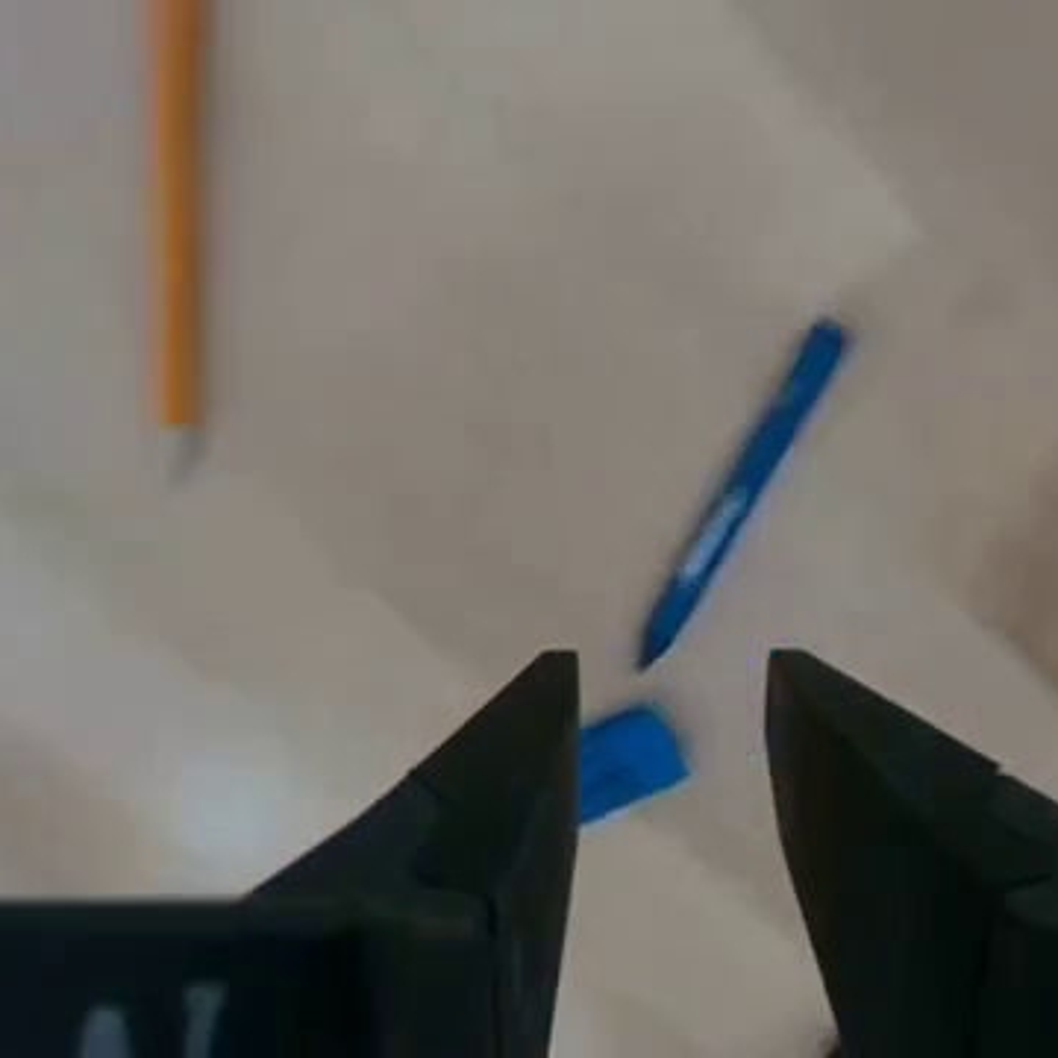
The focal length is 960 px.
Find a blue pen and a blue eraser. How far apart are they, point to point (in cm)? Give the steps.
Blue pen: pixel (824, 348), depth ≈ 19.1 cm
Blue eraser: pixel (636, 768), depth ≈ 22.8 cm
Difference in the image plane ≈ 10.1 cm
Depth difference = 22.8 − 19.1 = 3.7 cm
Distance = √(difference in the image plane² + depth difference²) = √(10.1² + 3.7²) = 10.8 cm
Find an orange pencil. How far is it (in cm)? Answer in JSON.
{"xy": [177, 351], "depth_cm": 20.3}
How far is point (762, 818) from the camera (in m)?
0.24
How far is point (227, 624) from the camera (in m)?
0.23
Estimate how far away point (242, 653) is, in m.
0.23
